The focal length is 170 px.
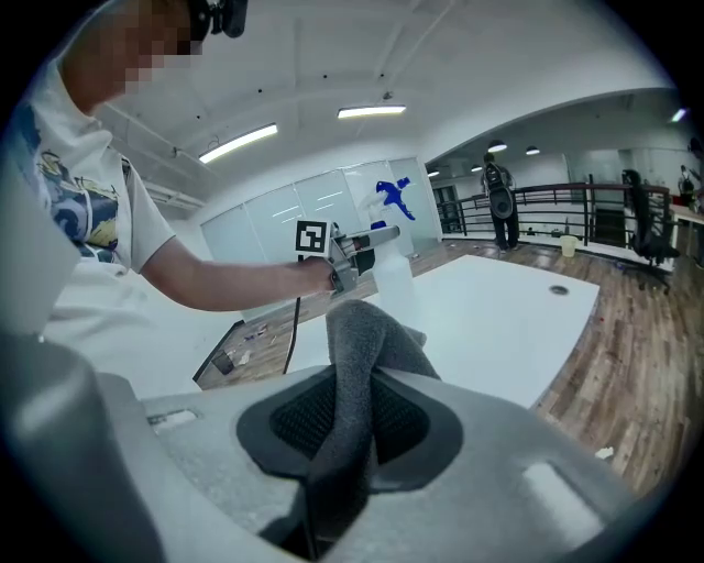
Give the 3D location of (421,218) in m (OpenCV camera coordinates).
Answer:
(1.798, -1.671, 3.967)

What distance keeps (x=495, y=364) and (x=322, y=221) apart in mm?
417

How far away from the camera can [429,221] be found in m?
4.053

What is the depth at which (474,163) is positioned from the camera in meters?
4.973

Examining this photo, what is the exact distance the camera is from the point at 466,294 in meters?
0.480

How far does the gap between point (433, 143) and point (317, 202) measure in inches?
126.40

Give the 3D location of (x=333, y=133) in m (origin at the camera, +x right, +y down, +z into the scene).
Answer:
(-0.418, -3.318, 2.946)

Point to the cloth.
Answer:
(358, 353)

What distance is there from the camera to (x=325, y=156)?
10.000 ft

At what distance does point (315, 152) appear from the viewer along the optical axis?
2971 millimetres

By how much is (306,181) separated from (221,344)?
3620mm

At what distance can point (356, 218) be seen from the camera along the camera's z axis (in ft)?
11.570

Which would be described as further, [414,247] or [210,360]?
[414,247]

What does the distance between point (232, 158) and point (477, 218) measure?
611.1 centimetres

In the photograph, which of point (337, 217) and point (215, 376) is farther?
point (337, 217)

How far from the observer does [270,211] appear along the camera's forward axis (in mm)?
3024

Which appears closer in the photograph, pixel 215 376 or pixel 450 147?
pixel 215 376

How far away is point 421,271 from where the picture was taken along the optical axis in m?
2.868
